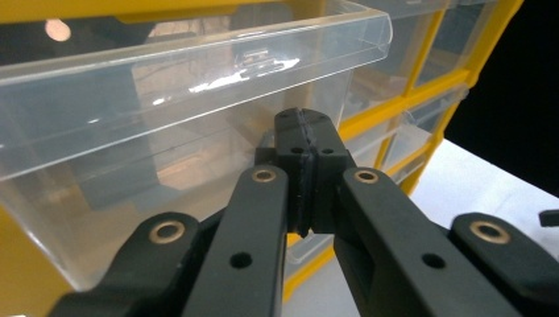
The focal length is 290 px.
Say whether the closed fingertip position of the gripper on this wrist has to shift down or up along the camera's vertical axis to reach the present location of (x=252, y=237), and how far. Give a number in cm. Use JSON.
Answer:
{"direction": "down", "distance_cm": 2.1}

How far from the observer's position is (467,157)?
1.799 feet

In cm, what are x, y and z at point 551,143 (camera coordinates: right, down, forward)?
(90.0, -5.1, 94.0)

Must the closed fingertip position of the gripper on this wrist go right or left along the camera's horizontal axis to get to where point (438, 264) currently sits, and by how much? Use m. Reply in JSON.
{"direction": "right", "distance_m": 0.026}

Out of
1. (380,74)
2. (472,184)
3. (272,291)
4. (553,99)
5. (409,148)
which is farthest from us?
(553,99)

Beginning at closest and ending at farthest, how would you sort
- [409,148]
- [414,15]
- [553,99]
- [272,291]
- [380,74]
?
[272,291]
[414,15]
[380,74]
[409,148]
[553,99]

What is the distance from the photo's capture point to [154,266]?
0.054 m

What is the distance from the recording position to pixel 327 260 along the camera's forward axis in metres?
0.341

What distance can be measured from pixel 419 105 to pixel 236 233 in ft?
0.800

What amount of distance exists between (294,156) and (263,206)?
0.088ft

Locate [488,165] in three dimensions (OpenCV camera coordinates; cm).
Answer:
(39.4, 1.3, 53.5)

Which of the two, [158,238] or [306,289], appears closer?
[158,238]

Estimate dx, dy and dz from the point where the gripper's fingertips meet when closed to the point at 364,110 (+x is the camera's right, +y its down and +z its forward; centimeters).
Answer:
(5.7, -3.0, 9.9)

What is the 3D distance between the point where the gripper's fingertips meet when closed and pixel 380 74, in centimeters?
12.0

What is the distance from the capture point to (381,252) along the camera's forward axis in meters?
0.060

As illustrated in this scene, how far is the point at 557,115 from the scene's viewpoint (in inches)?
35.89

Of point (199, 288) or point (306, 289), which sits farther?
point (306, 289)

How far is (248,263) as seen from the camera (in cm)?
5.6

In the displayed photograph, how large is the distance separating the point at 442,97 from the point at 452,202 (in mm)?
245

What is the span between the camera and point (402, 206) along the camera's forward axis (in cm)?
6.9

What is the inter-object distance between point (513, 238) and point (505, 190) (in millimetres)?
545

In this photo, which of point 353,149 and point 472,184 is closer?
point 353,149

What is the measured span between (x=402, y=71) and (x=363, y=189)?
16.9 cm

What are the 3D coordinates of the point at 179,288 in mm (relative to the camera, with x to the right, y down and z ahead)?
(-19, 24, 54)

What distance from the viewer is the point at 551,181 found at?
0.955m

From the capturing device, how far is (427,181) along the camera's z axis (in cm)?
48.5

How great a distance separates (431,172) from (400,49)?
1.238ft
